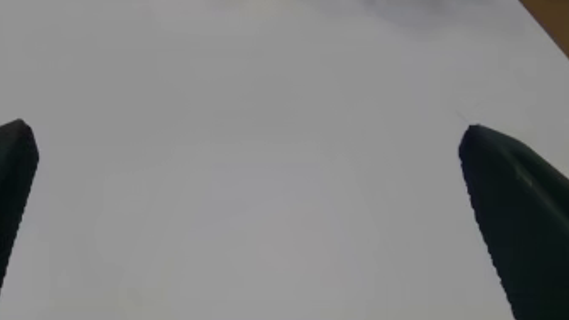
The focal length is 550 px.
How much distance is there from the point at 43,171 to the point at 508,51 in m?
0.37

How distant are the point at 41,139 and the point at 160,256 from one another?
112mm

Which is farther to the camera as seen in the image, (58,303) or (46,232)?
(46,232)

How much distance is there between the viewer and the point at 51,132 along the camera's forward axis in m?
0.32

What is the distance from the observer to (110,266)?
256 mm

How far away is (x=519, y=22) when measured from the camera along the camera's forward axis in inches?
20.00

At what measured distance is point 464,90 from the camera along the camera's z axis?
41.7cm

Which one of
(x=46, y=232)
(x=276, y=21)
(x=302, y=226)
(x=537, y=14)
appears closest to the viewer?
(x=46, y=232)

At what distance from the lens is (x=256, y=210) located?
0.30m

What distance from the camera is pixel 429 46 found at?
459mm

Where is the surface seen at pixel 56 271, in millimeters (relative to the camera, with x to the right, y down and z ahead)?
(-108, 53, 248)

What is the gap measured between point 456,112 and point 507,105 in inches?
1.67

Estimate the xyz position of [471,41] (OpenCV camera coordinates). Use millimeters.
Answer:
(150, -97, 475)

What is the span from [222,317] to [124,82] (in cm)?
19.1

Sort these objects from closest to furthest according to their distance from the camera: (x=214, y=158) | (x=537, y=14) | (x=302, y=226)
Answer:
1. (x=302, y=226)
2. (x=214, y=158)
3. (x=537, y=14)

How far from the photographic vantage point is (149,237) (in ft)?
0.89

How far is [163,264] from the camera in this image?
0.861 feet

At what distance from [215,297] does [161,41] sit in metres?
0.23

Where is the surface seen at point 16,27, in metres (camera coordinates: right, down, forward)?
(-0.205, -0.101, 0.396)

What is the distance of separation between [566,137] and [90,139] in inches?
12.23

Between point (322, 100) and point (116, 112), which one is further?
point (322, 100)

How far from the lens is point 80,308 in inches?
9.31

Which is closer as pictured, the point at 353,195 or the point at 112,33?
the point at 353,195
